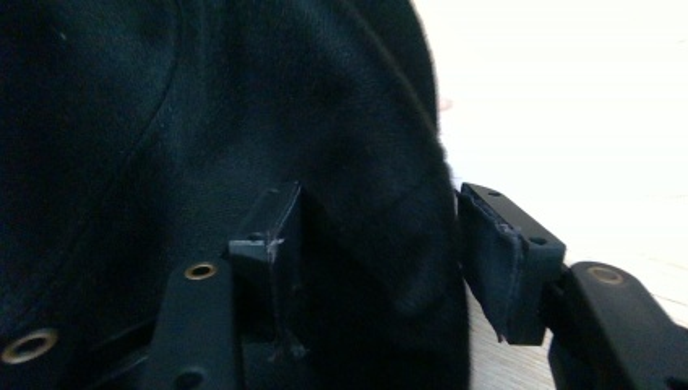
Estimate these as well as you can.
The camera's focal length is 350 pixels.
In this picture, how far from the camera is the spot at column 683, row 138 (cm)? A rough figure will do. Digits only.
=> 14
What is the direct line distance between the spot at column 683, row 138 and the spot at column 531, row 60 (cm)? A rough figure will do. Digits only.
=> 7
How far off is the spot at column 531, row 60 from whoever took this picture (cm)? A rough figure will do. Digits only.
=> 15
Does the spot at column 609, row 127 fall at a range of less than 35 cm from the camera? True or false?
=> true
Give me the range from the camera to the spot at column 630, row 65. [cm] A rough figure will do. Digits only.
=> 15
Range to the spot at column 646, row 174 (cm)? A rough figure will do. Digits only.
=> 14
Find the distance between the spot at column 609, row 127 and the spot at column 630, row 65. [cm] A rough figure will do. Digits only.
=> 3
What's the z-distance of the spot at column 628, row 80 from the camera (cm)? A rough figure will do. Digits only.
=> 15
